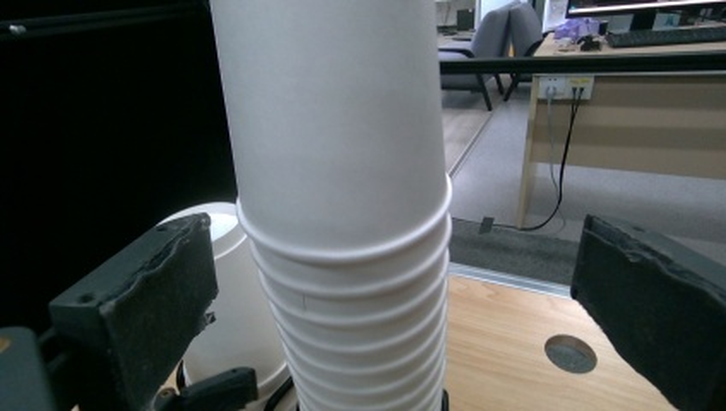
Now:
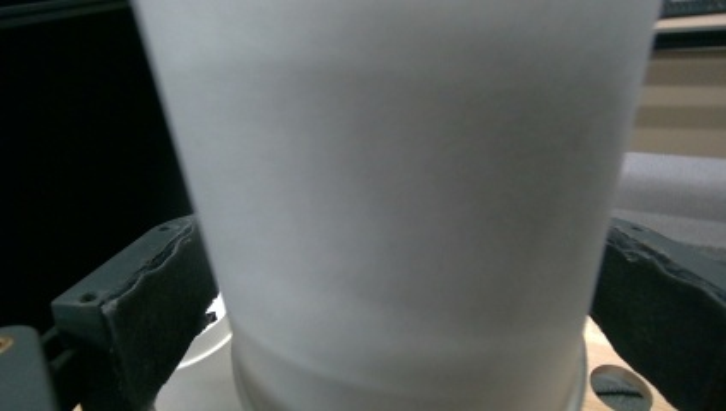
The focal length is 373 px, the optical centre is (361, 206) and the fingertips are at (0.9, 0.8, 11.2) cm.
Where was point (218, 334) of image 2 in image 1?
[237, 235]
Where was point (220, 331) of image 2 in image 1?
[238, 233]
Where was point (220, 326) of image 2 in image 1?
[237, 229]
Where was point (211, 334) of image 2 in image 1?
[230, 236]
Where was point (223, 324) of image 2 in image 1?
[240, 229]
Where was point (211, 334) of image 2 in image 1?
[230, 236]
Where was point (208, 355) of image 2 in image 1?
[229, 252]
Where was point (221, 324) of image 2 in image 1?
[238, 228]
